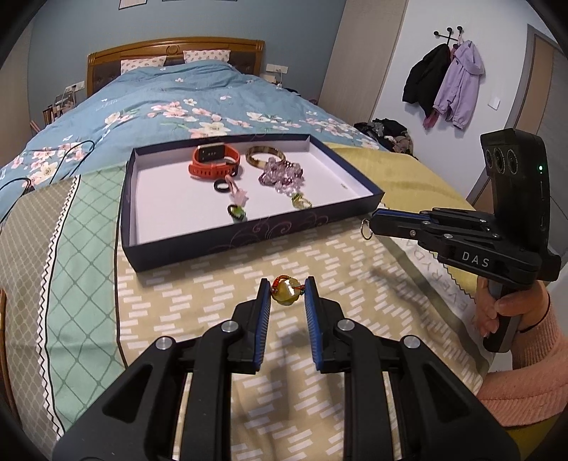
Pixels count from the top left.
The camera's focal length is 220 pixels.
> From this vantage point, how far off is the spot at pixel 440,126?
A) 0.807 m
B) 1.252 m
B
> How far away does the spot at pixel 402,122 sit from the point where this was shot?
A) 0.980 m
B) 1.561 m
B
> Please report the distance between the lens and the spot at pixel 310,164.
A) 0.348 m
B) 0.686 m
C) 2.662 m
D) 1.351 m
A
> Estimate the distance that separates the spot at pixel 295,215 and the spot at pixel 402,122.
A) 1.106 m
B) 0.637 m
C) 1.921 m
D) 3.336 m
C
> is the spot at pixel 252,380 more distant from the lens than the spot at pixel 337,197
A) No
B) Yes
A
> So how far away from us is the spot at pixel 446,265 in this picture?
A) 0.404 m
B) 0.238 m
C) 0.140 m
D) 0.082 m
B
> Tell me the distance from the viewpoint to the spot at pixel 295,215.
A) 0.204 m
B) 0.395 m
A
